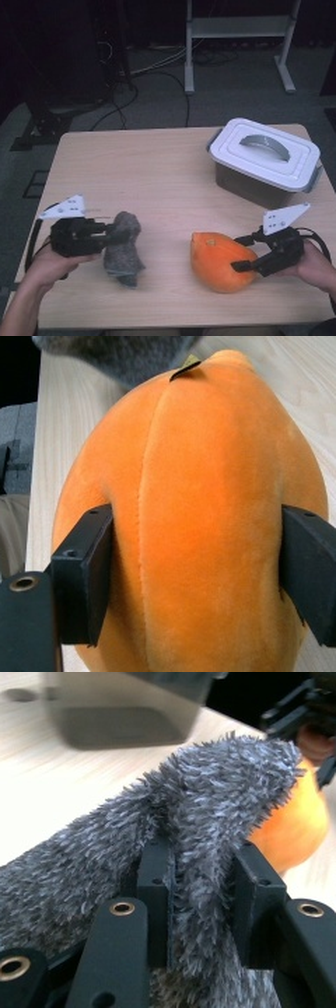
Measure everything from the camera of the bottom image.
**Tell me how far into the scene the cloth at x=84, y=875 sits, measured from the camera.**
Depth: 10.5 cm.

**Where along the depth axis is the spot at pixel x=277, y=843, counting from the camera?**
About 21.4 cm from the camera.

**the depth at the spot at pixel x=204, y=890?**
It's 8.8 cm away.

